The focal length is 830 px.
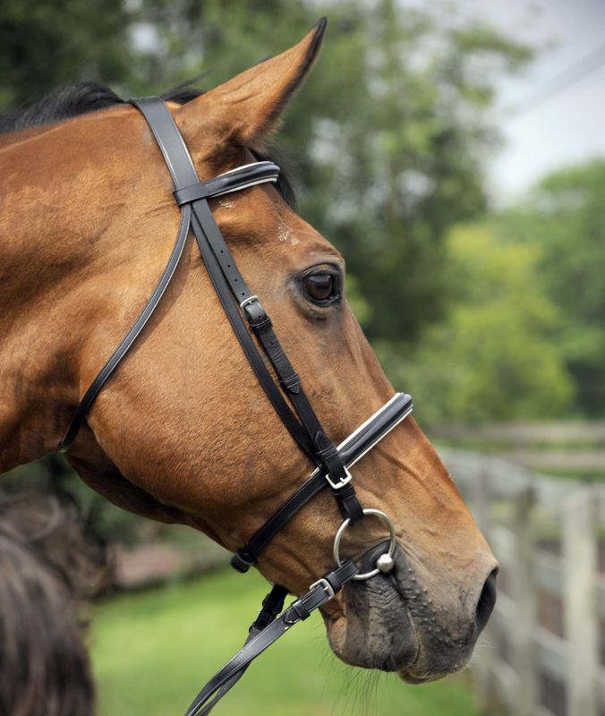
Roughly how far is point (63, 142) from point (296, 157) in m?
0.78

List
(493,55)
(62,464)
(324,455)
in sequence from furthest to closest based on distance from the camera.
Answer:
1. (493,55)
2. (62,464)
3. (324,455)

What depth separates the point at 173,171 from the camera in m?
2.09

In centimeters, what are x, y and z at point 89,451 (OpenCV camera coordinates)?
(-56, 25, 217)

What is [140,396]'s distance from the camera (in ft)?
6.50

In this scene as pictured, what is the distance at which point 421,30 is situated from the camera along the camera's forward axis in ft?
59.2

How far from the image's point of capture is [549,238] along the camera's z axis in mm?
35875

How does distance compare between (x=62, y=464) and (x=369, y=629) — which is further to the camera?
(x=62, y=464)

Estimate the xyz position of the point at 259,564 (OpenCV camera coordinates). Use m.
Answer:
(-0.11, 0.54, 2.16)

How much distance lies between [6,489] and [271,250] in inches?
171

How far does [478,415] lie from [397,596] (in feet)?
76.3

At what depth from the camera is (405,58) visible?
16.8m

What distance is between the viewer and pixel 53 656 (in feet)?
8.43

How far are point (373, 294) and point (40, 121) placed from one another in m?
12.9

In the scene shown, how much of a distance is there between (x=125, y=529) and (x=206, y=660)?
2.16m

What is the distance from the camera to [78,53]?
5.97m

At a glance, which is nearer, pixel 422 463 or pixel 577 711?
pixel 422 463

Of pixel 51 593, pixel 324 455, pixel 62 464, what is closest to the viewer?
pixel 324 455

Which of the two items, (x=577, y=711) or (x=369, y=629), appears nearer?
(x=369, y=629)

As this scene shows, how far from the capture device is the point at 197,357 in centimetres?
200

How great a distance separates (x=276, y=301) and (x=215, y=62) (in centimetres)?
736

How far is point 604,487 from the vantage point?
497cm

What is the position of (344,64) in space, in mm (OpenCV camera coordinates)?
(577, -4060, 11461)
